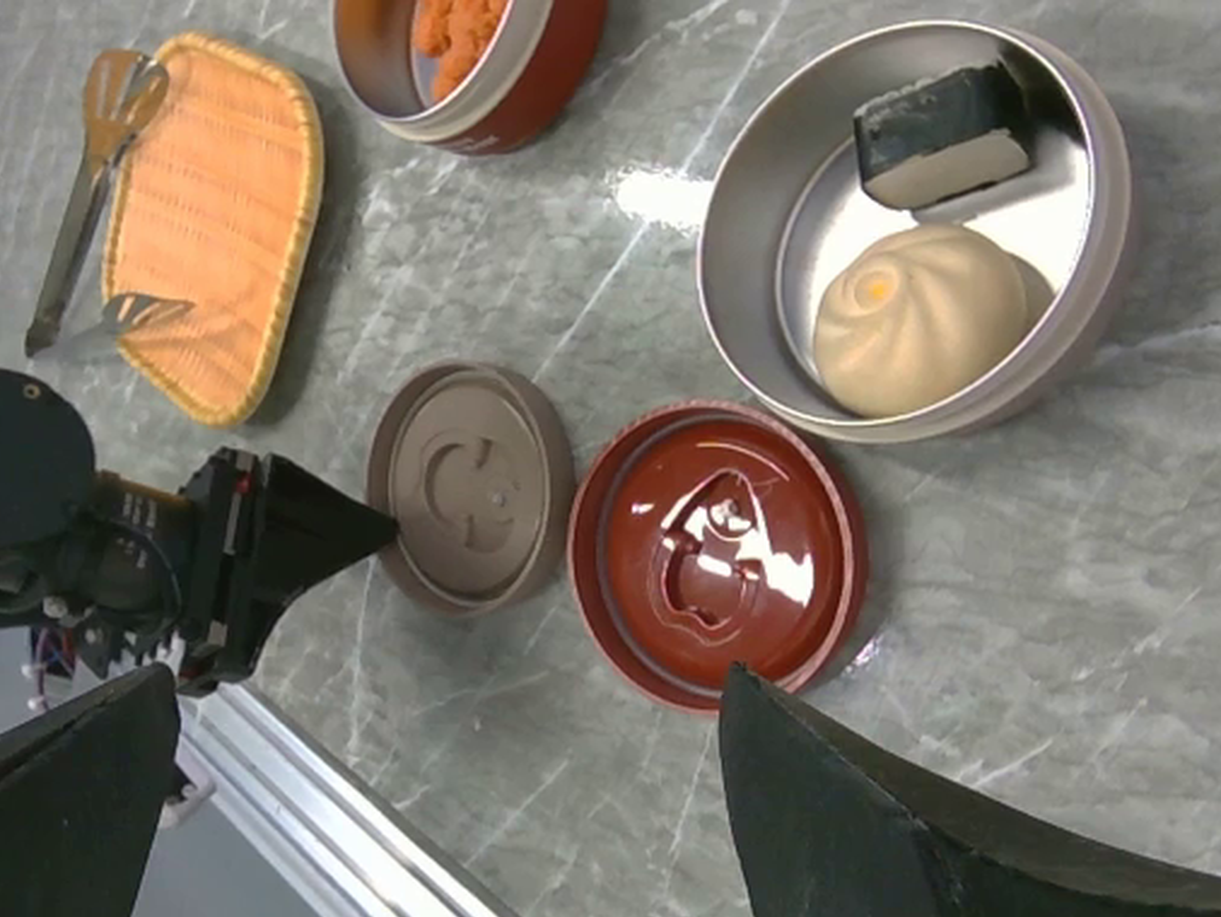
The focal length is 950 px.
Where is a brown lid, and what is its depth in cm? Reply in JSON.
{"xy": [471, 483], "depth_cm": 44.2}
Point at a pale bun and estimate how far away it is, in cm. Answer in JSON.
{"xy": [918, 312], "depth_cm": 26.1}
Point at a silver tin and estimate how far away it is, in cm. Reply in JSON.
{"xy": [749, 290], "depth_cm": 31.7}
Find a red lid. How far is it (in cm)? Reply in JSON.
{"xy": [713, 556], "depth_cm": 36.1}
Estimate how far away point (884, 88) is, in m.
0.282
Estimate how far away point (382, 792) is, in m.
0.509
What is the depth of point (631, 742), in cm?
40.0
